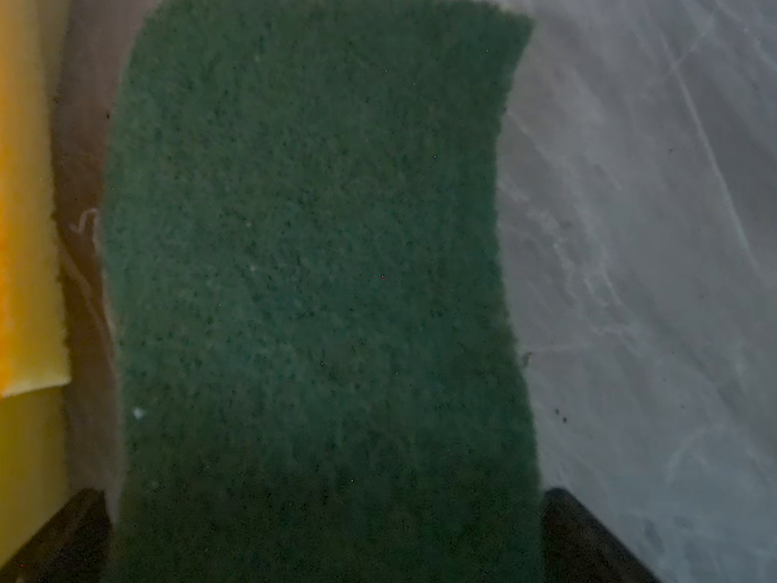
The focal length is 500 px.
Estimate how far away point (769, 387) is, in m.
0.127
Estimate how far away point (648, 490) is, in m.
0.124
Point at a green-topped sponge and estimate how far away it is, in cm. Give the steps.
Pixel: (328, 527)
Endpoints: (117, 333), (514, 349)
Size in pixels = √((514 − 117)² + (349 − 333)²) = 397 px
Actual size ≈ 6.4 cm
Depth = focal length × actual size ÷ size in pixels = 500 × 6.4 ÷ 397 = 8.1 cm
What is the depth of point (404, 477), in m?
0.076
